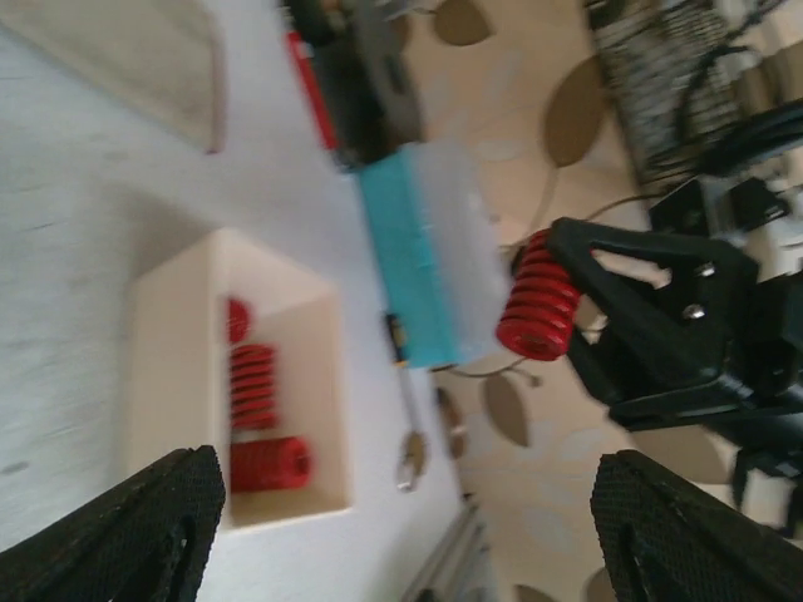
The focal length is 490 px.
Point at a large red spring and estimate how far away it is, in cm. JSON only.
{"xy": [536, 322], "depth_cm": 17.1}
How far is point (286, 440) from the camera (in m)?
0.279
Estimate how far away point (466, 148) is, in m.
0.692
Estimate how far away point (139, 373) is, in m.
0.252
